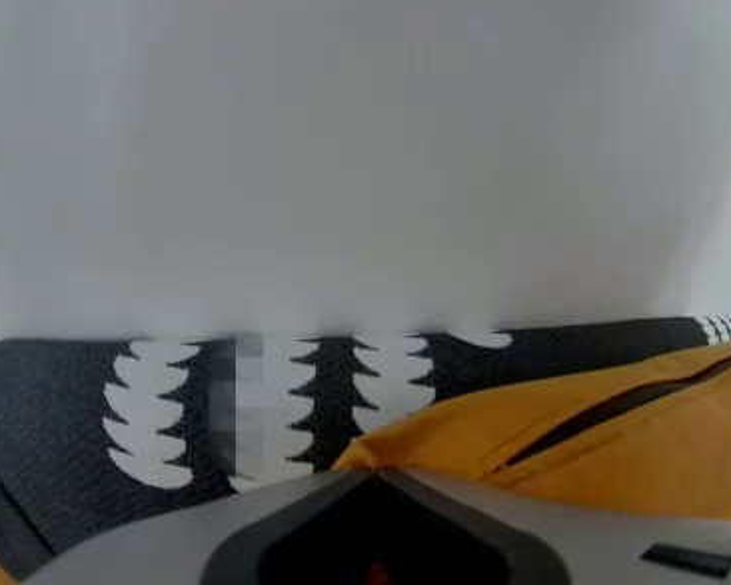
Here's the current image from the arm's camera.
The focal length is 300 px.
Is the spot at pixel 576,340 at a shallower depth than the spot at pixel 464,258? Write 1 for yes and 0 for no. 0
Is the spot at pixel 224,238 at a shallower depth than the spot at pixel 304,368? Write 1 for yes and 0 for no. 1
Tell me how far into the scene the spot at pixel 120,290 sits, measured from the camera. 13.3 cm
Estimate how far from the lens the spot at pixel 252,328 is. 16.3 cm
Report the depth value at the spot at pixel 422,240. 15.7 cm
